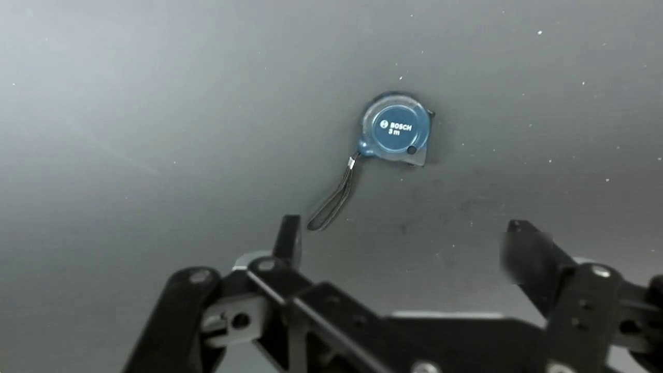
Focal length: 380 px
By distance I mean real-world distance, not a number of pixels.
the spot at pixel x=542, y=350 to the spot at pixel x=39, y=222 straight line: 50.9 cm
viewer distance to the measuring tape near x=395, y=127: 32.9 cm
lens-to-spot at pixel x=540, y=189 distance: 36.6 cm
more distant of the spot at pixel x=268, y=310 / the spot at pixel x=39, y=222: The spot at pixel x=39, y=222
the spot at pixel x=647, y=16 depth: 31.7 cm
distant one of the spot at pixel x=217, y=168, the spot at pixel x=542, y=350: The spot at pixel x=217, y=168
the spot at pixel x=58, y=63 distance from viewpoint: 37.0 cm
